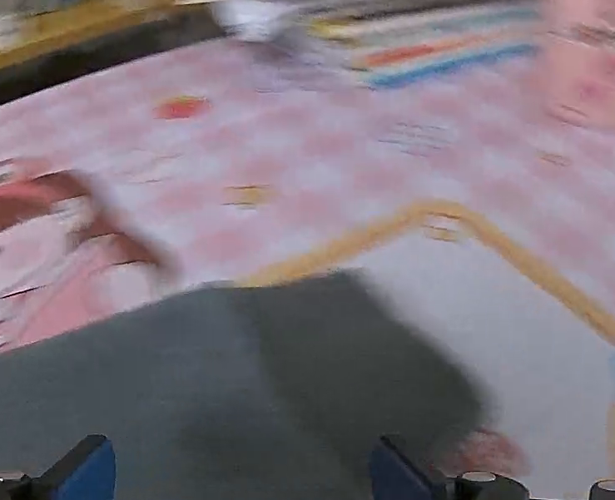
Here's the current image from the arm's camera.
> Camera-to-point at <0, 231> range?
About 33.8 centimetres
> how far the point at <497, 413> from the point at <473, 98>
About 28.6 centimetres
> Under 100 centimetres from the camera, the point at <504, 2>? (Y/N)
Y
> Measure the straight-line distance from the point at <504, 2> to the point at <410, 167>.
About 23.4 centimetres
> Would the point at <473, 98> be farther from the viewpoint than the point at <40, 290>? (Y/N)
Y
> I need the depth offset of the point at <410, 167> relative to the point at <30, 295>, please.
About 8.2 centimetres
